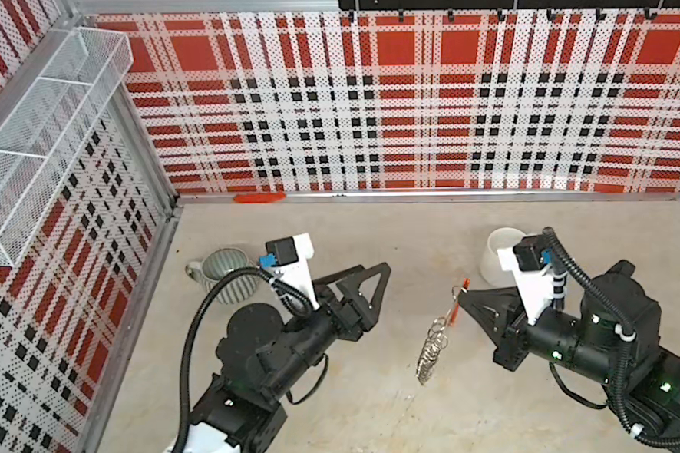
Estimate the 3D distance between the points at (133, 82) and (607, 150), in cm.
96.7
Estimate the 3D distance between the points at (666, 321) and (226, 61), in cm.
94.2
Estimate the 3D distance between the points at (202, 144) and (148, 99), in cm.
13.5
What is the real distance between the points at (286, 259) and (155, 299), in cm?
56.9
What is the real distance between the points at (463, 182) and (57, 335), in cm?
84.3
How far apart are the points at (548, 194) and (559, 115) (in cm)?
21.7
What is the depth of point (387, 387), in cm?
95.5
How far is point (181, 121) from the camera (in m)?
1.140
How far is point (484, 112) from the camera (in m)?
1.152
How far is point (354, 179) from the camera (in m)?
1.291
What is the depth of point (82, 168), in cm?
98.4
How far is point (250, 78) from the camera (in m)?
1.068
